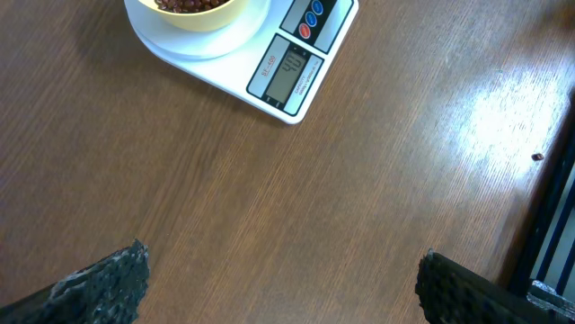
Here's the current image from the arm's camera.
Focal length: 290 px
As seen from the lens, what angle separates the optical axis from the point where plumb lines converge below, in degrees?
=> ~6 deg
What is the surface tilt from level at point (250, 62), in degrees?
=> ~5 deg
